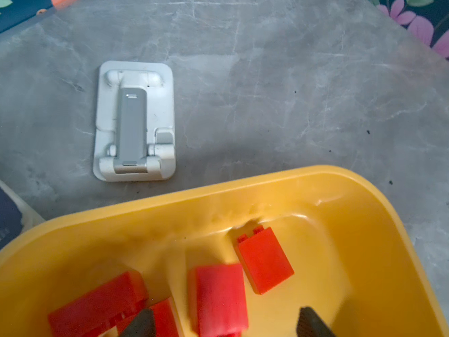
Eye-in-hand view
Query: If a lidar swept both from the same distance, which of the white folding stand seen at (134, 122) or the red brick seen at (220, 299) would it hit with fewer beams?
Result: The red brick
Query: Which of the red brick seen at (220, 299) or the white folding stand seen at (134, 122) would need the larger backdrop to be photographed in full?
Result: The white folding stand
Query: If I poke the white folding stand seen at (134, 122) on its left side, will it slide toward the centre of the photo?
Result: Yes
